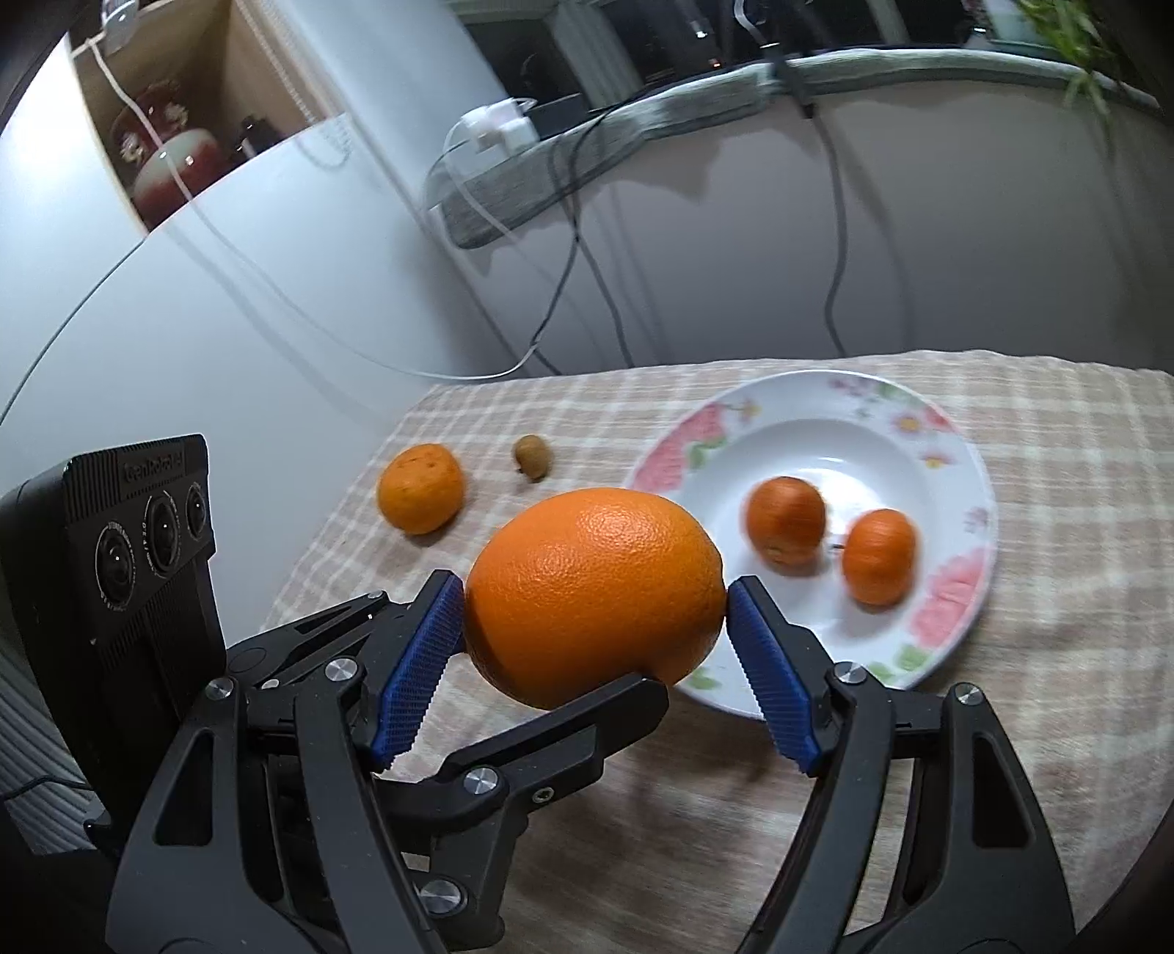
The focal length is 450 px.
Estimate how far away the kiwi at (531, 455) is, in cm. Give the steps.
Physical span: about 3.4 cm
Edges: (519, 437), (546, 477)
Span in pixels = sqrt((546 - 519)^2 + (477 - 437)^2) = 48 px
Distance from the camera = focal length * physical span / span in pixels = 450 * 3.4 / 48 = 31.9 cm
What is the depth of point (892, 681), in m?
0.113
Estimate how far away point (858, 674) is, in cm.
6.8
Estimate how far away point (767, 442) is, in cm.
23.0
